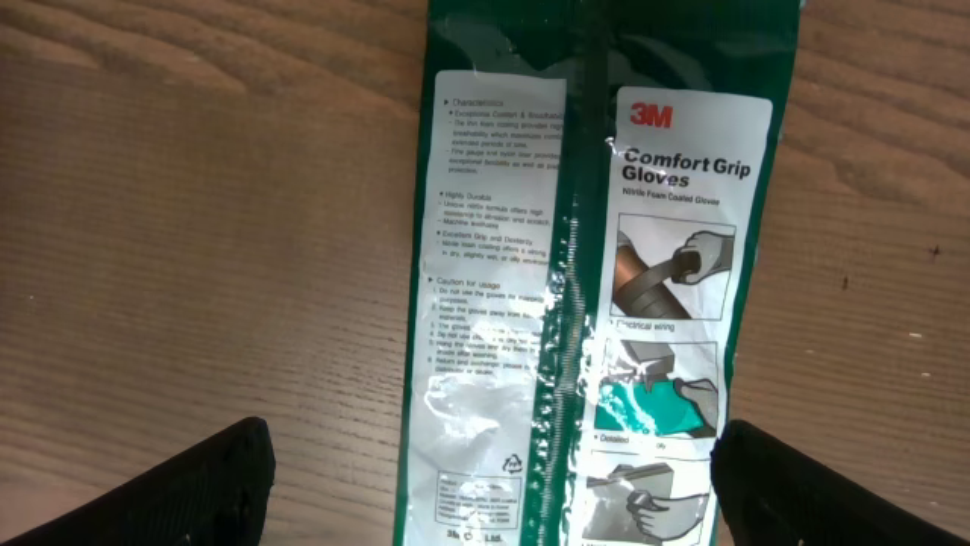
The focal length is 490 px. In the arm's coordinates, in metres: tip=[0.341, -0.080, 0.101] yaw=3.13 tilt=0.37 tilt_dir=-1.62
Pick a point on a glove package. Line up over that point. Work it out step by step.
Glove package: pixel (603, 100)
Spot straight below the gripper: (482, 338)
Error right in the image ~ 0.044 m
Error up in the image ~ 0.090 m
Image right, in the arm's axes = (cos(yaw), sin(yaw)) = (cos(3.13), sin(3.13)) = (-1.000, 0.012)
Image up, in the arm's axes = (-sin(yaw), cos(yaw)) = (-0.012, -1.000)
Move = error right * image right + error up * image up = 0.044 * (-1.000, 0.012) + 0.090 * (-0.012, -1.000) = (-0.045, -0.089) m
Target = tip + move = (0.341, -0.080) + (-0.045, -0.089) = (0.296, -0.169) m
Distance to move = sqrt((-0.045)**2 + (-0.089)**2) = 0.100 m
Lined up to begin with (within 0.02 m)? 0.100 >= 0.02, so no
